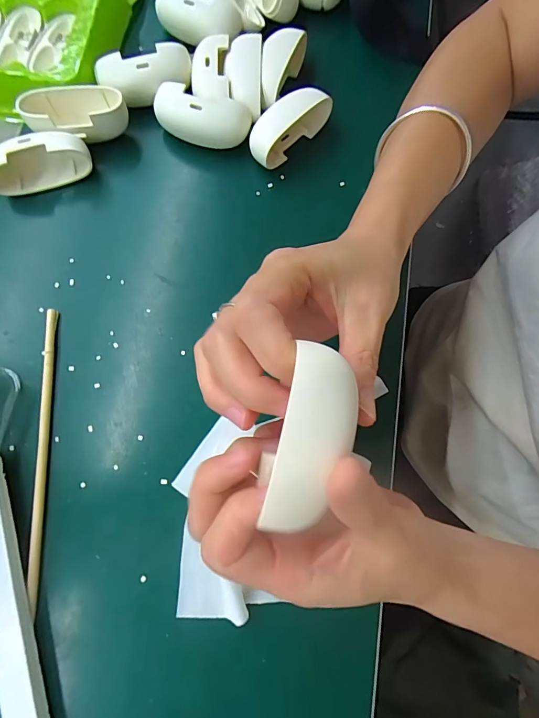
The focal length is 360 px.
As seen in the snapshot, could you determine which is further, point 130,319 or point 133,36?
point 133,36

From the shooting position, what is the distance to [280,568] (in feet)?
0.445

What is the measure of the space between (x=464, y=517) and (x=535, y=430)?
0.173 metres

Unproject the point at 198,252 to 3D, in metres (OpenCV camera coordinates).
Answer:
(-0.050, -0.075, 0.254)

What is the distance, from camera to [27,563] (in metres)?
0.204

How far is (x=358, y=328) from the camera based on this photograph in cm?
15.0

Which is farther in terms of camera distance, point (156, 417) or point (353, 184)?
point (353, 184)

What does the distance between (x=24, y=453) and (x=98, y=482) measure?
0.050 m

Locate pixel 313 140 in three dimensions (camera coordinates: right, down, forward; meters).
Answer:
(0.034, -0.169, 0.278)

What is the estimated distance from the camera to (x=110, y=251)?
0.252 m

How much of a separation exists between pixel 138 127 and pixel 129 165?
0.031m

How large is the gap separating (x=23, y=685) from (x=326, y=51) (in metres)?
0.456

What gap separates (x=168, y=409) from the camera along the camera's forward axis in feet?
0.753

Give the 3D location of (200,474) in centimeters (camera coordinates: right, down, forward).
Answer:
(-2.7, 4.5, 14.1)

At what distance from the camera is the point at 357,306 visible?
153mm

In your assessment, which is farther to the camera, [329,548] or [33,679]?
[33,679]

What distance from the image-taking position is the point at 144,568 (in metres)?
0.208

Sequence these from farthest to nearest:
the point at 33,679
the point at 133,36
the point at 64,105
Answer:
the point at 133,36
the point at 64,105
the point at 33,679

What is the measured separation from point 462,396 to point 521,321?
107mm

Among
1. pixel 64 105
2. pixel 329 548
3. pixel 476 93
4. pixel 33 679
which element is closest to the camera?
pixel 329 548

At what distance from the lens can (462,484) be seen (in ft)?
1.177

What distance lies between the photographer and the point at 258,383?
0.130 m

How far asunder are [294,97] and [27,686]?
39.4 cm
